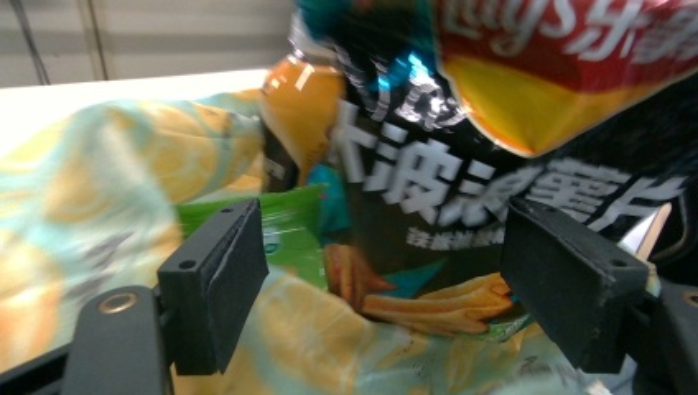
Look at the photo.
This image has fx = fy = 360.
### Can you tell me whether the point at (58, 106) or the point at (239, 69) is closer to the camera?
the point at (58, 106)

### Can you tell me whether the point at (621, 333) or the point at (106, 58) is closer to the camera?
the point at (621, 333)

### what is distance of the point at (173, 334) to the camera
66 mm

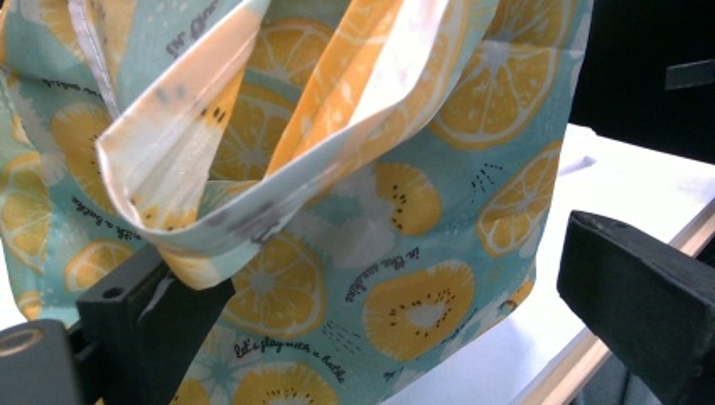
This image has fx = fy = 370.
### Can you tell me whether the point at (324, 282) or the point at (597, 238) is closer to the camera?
the point at (597, 238)

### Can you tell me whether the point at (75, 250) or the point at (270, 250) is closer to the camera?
the point at (270, 250)

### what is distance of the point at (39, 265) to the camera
132 mm

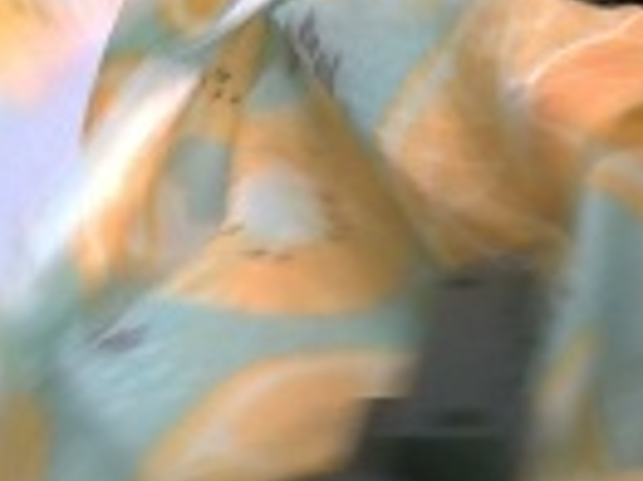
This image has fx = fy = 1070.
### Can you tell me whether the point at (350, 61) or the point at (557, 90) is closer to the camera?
the point at (557, 90)

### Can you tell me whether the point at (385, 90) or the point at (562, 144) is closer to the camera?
the point at (562, 144)

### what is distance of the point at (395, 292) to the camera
128 mm

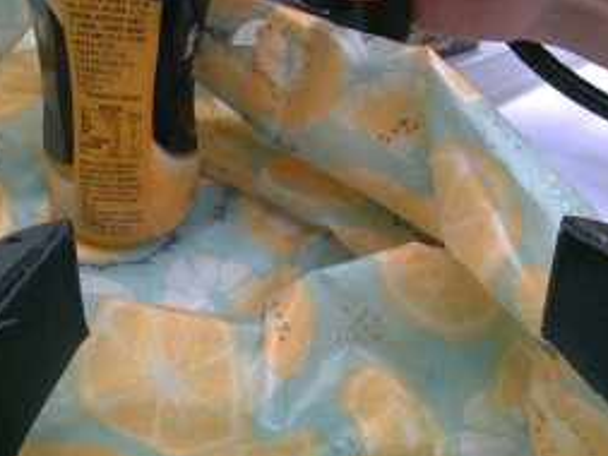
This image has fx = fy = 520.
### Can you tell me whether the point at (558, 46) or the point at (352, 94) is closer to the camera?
the point at (352, 94)

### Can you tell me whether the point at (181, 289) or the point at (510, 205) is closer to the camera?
the point at (510, 205)

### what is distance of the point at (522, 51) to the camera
276 mm

